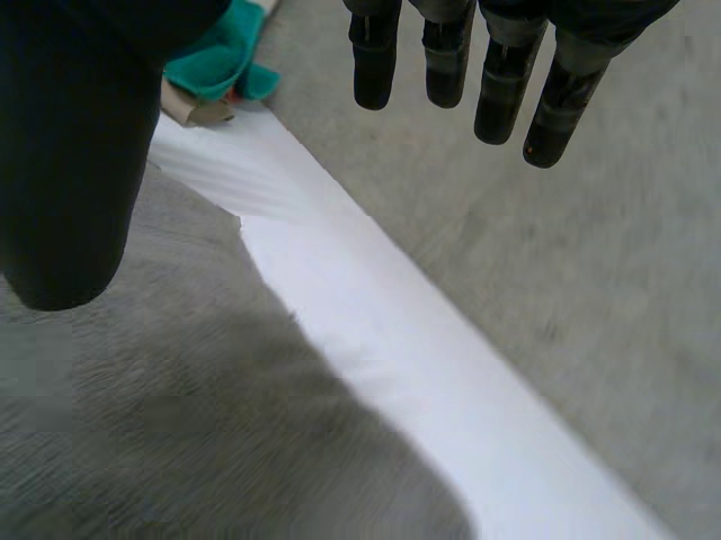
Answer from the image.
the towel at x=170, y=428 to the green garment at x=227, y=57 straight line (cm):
42.3
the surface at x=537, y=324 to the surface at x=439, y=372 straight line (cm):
22.9
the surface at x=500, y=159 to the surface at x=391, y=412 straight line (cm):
43.9
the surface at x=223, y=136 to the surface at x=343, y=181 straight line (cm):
26.7
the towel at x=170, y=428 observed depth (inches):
7.8
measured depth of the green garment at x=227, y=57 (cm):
48.7
